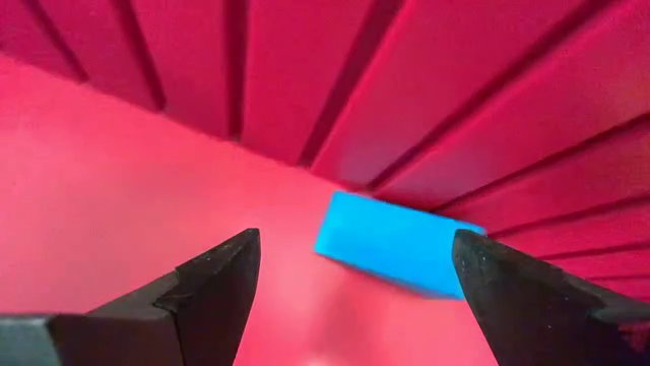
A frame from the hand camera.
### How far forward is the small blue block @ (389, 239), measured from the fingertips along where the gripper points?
2.6 cm

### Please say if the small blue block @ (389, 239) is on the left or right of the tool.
Right

